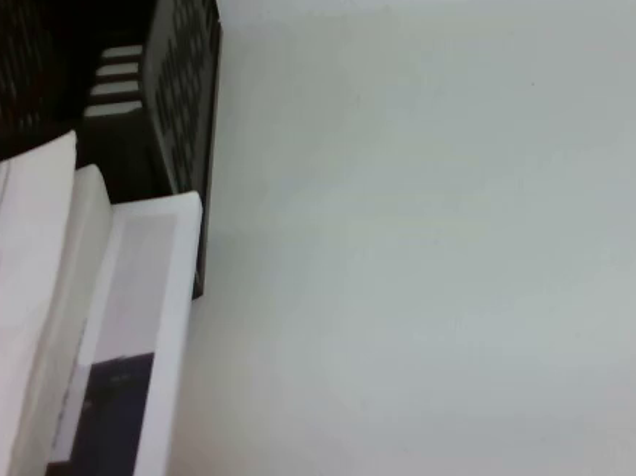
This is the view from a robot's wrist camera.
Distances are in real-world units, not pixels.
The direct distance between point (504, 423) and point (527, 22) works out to 11.7 inches.
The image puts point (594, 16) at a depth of 21.0 inches.
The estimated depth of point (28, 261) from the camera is 11.9 inches.
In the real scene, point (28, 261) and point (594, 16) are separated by 15.0 inches, point to point.
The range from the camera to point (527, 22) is 21.1 inches.
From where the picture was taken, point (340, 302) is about 14.9 inches away.
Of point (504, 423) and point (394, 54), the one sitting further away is point (394, 54).
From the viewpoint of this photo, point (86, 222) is 12.5 inches away.
